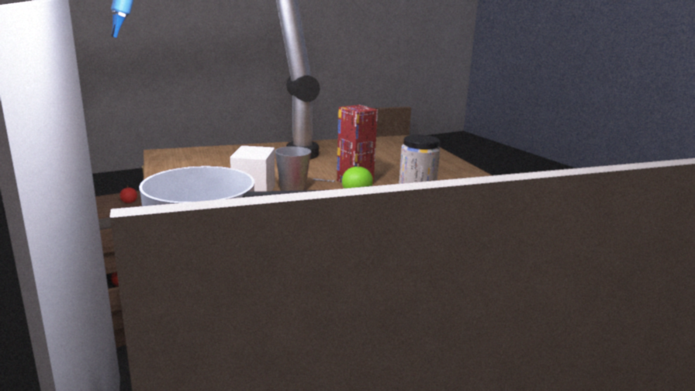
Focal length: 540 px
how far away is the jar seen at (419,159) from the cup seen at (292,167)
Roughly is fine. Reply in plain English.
I'd say 0.3 meters.
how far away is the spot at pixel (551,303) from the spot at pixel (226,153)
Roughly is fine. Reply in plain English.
I'd say 1.1 meters.
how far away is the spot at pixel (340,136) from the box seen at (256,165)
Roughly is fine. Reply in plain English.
I'd say 0.2 meters.
